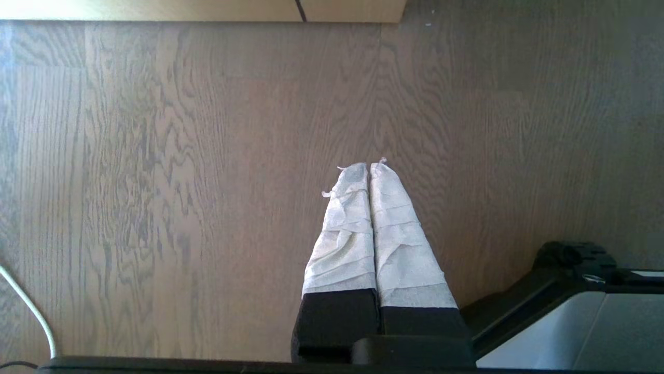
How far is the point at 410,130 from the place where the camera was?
22.71 inches

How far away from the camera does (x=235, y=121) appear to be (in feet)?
1.939

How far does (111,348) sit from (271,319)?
0.323m

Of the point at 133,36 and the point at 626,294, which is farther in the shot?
the point at 133,36

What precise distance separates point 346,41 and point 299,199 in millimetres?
282

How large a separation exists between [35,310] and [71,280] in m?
0.100

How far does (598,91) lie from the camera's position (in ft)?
1.826

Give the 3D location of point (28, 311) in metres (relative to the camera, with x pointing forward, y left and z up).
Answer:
(0.648, 0.590, -0.236)

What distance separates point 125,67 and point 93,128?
12.6cm

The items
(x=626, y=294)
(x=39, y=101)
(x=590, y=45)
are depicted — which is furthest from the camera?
(x=39, y=101)

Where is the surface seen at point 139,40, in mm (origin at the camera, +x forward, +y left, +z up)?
(588, 339, 262)

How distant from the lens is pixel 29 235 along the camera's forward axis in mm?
634

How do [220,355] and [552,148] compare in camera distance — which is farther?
[220,355]

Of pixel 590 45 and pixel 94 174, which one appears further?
pixel 94 174

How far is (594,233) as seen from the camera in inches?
22.64

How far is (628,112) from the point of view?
55.7cm

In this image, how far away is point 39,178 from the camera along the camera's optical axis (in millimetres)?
622

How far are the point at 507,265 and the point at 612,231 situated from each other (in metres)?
0.186

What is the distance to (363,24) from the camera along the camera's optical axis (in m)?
0.566

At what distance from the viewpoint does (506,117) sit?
1.862 ft

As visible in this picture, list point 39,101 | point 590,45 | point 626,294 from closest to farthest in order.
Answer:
point 626,294, point 590,45, point 39,101

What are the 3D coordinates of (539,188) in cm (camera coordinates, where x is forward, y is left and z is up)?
(57.4, -35.6, 0.2)

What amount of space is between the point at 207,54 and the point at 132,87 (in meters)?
0.148
